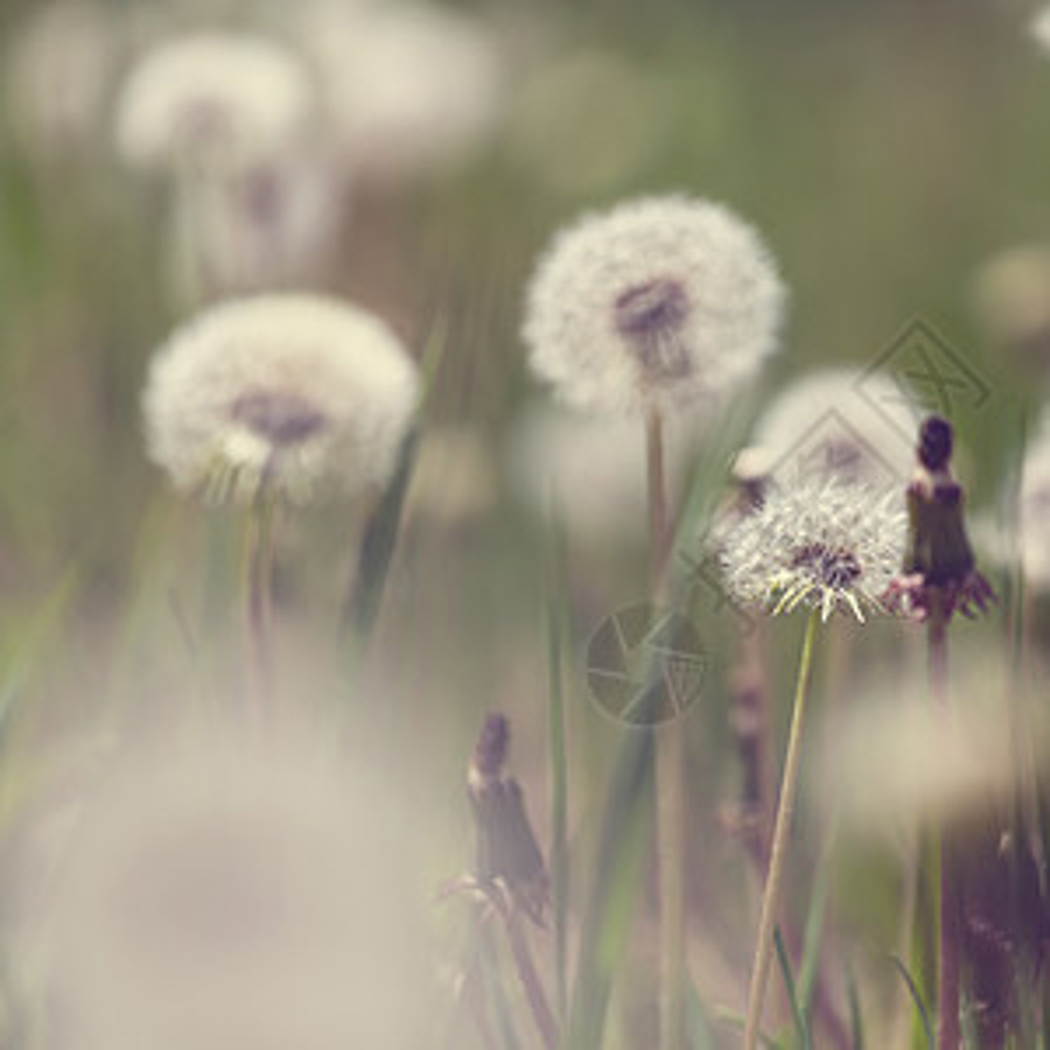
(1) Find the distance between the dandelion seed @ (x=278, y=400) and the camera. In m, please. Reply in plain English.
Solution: The z-distance from the camera to the dandelion seed @ (x=278, y=400) is 0.552 m.
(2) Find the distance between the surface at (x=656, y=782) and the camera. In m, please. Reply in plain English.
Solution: The z-distance from the camera to the surface at (x=656, y=782) is 0.496 m.
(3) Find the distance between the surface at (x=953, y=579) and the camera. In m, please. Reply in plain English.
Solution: The z-distance from the camera to the surface at (x=953, y=579) is 0.444 m.
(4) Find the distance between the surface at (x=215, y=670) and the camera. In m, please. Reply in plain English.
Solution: The z-distance from the camera to the surface at (x=215, y=670) is 0.531 m.
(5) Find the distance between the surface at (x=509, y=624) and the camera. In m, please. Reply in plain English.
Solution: The z-distance from the camera to the surface at (x=509, y=624) is 0.713 m.
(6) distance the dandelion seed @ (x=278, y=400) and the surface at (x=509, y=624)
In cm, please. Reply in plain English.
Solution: The Euclidean distance from the dandelion seed @ (x=278, y=400) to the surface at (x=509, y=624) measures 16.9 cm.
